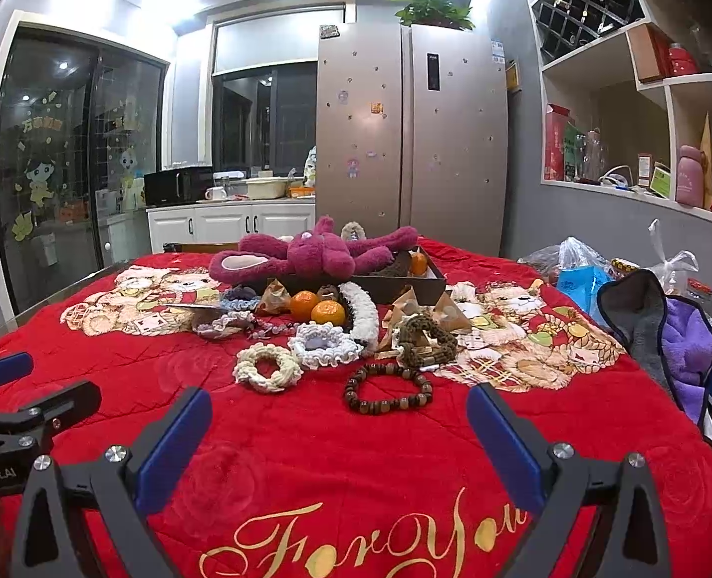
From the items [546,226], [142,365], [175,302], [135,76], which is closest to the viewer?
[142,365]

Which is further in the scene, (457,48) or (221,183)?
(221,183)

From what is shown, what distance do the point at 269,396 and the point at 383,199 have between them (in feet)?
4.049

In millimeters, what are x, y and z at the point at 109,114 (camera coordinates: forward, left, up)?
(1318, 1658, 1221)

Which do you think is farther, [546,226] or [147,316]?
[546,226]

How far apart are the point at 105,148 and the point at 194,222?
89.7cm

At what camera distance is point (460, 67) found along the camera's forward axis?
1.088 m

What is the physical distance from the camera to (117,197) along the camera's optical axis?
1.620 metres

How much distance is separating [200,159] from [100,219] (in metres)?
0.945

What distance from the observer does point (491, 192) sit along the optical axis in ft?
4.243

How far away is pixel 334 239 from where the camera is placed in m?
0.442

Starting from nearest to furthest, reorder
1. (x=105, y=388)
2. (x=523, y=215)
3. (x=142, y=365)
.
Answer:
1. (x=105, y=388)
2. (x=142, y=365)
3. (x=523, y=215)

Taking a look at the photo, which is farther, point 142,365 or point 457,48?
point 457,48

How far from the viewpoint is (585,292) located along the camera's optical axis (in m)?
0.402

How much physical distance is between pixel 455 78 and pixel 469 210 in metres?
0.643

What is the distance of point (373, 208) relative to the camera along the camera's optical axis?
1373 millimetres

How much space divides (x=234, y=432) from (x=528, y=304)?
0.420m

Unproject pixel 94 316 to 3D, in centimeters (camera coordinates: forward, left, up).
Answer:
(34.2, 39.9, -4.0)

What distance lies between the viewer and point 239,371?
26.1 cm

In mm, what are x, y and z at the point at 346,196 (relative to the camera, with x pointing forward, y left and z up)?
(1363, 41, 425)

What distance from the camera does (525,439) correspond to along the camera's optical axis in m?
0.071

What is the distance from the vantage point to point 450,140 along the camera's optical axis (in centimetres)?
122.6

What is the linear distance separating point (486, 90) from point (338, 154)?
783mm
